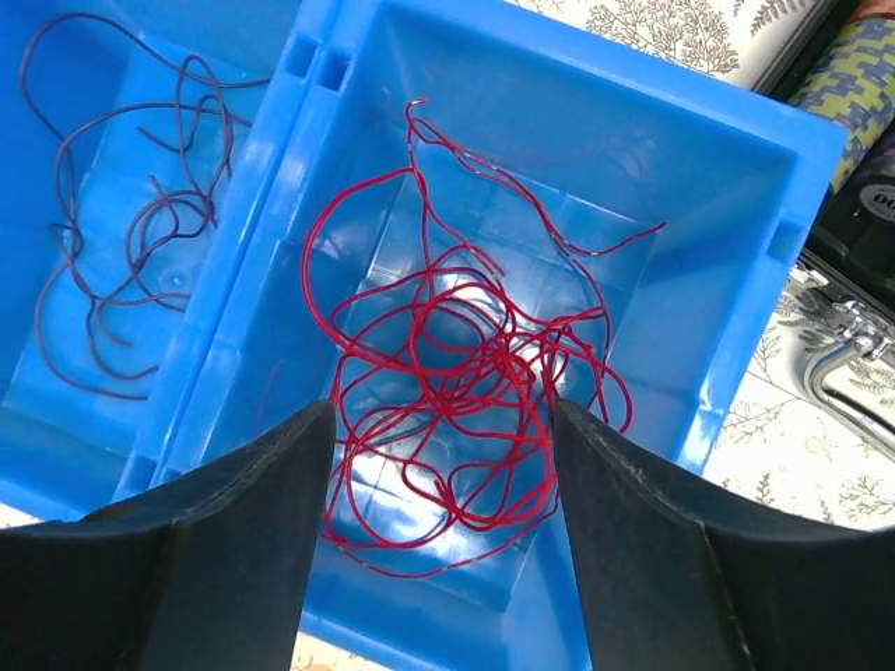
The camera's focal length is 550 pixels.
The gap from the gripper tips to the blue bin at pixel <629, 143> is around 11.5 centimeters.
